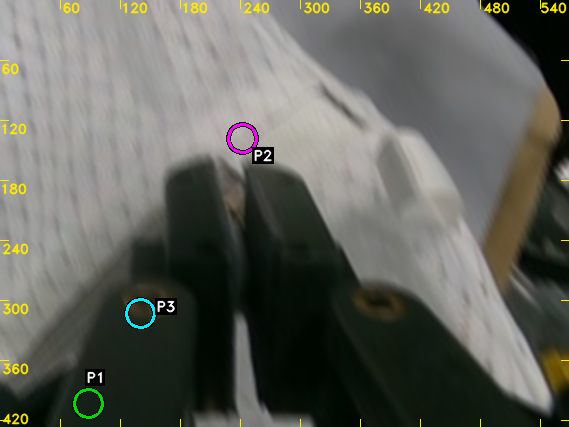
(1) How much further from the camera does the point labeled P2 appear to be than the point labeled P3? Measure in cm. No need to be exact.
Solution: by 7 centimetres
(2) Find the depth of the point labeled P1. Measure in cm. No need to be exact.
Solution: Looks like 6 centimetres.
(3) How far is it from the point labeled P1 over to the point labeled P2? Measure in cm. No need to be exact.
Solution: 9 centimetres
